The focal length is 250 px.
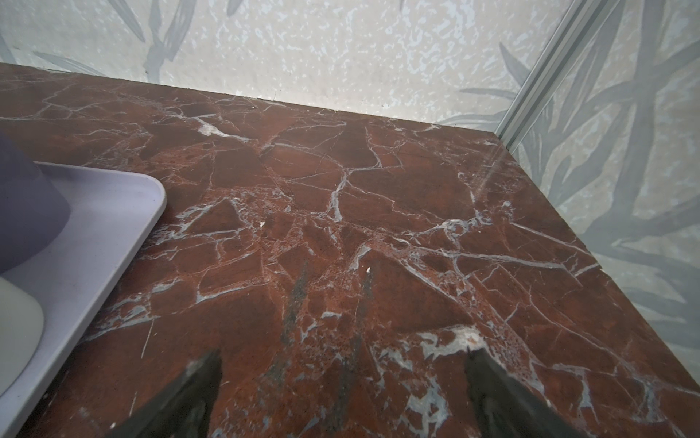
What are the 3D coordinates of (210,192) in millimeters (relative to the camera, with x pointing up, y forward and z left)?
(26, 240, 126)

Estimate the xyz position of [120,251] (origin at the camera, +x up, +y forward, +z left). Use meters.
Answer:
(-0.021, 0.183, 0.164)

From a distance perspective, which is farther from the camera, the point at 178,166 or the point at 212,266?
the point at 178,166

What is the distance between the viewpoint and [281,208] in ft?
0.785

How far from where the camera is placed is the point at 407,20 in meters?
0.351

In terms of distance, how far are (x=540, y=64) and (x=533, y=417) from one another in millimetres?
488

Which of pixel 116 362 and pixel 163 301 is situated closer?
pixel 116 362

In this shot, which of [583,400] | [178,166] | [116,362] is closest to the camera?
[116,362]

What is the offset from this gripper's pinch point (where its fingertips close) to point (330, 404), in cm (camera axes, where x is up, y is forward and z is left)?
(-5.0, 5.0, 0.5)

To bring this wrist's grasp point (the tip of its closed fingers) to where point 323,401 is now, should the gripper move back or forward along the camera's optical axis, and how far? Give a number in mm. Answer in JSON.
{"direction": "forward", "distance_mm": 50}

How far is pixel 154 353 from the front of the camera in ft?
0.485

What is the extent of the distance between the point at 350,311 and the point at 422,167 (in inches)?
8.39

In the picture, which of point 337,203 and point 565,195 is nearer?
point 337,203

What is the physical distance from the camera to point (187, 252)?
19.5 cm

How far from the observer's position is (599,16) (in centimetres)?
31.9

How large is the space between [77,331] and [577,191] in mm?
523

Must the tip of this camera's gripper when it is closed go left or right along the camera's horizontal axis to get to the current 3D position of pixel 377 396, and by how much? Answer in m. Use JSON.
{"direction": "right", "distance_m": 0.023}

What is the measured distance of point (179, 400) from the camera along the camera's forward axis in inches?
2.78

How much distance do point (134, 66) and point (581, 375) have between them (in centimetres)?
62.7

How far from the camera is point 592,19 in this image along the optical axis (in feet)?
1.057

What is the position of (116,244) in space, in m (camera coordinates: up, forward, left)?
(-0.016, 0.186, 0.169)

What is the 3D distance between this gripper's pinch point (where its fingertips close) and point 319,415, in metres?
0.071

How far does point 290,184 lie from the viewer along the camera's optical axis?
26.2 centimetres

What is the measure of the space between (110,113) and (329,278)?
0.336 metres

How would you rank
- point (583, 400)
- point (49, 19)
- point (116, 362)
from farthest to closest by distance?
point (49, 19) > point (583, 400) > point (116, 362)

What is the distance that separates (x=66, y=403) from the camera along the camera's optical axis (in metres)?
0.128

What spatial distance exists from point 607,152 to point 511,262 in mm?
217
